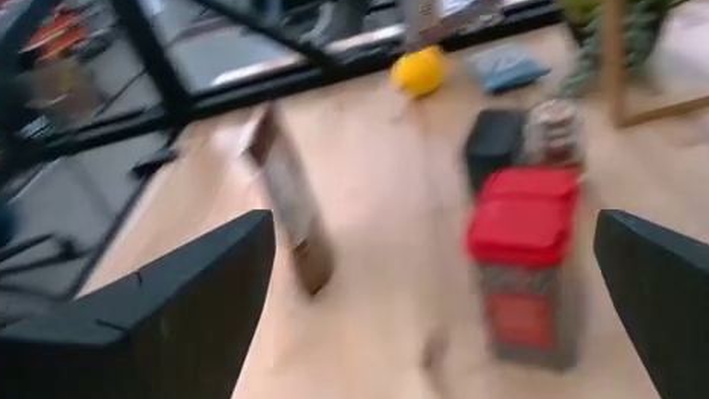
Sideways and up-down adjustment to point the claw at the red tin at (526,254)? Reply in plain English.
Lining up the fingers on the red tin at (526,254) means moving them 47 millimetres right and 61 millimetres down.
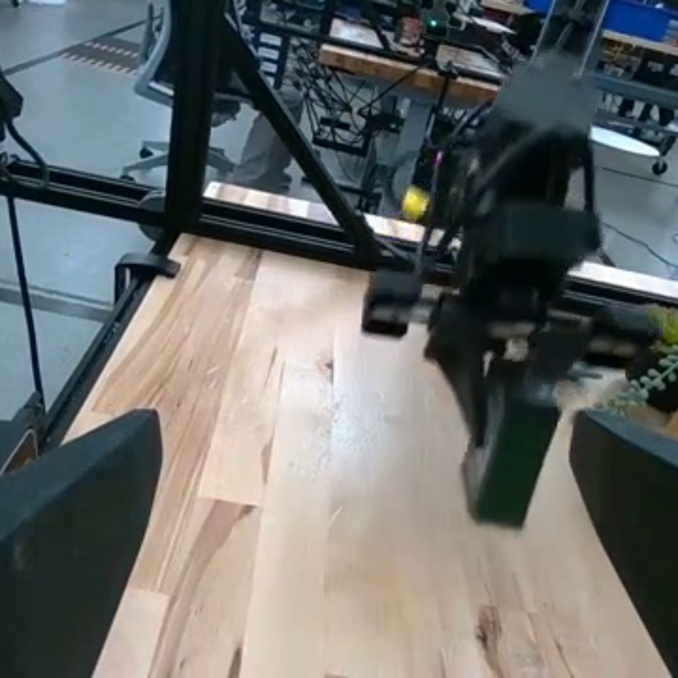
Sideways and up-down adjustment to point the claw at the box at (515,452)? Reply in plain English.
Lining up the fingers on the box at (515,452) means moving them 95 millimetres right and 115 millimetres down.
